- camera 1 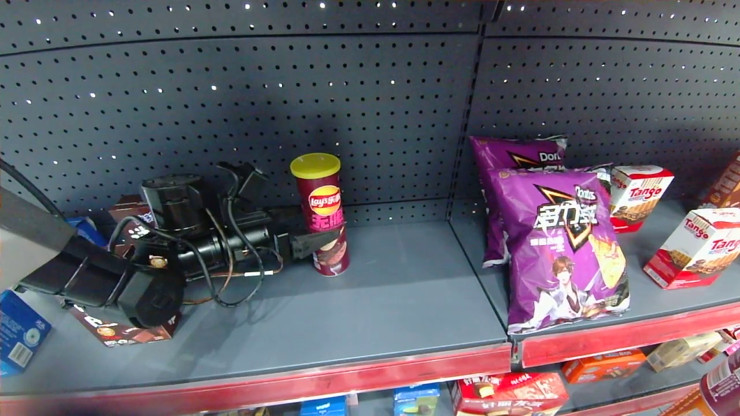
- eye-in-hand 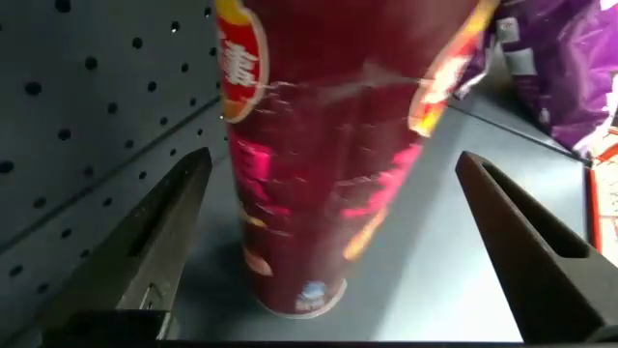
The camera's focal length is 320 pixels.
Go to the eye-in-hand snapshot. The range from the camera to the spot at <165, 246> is 9 cm.
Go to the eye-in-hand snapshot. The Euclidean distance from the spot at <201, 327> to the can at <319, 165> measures 13 cm.
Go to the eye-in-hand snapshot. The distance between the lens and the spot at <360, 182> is 10 cm.
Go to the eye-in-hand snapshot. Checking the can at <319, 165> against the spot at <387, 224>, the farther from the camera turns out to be the spot at <387, 224>.
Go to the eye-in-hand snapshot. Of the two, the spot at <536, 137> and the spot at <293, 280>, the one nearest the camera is the spot at <293, 280>.
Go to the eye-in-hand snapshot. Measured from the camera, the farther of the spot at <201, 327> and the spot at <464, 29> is the spot at <201, 327>.
